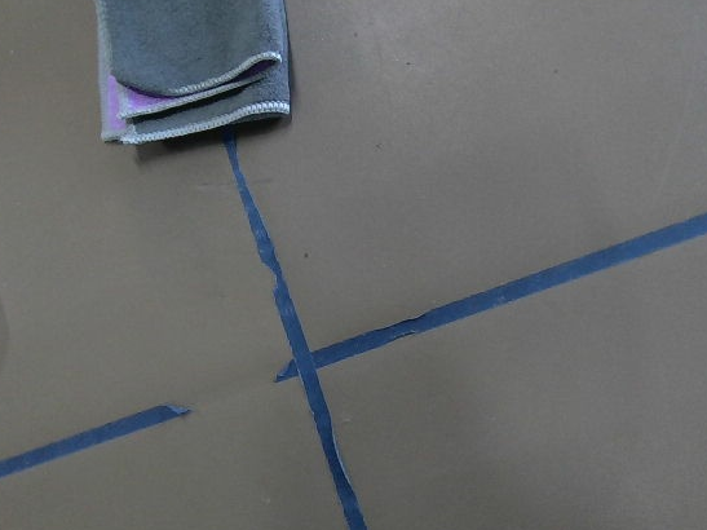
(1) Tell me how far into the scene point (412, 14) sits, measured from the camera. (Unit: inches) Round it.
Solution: About 13 inches
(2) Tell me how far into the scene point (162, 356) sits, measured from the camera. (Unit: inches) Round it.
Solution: About 14 inches
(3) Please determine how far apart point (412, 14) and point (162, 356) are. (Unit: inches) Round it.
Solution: About 10 inches
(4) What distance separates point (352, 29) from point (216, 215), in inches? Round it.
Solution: About 5 inches
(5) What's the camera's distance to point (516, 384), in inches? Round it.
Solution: About 13 inches
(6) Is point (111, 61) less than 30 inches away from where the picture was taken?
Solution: Yes
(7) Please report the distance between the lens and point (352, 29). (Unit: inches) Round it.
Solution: About 14 inches
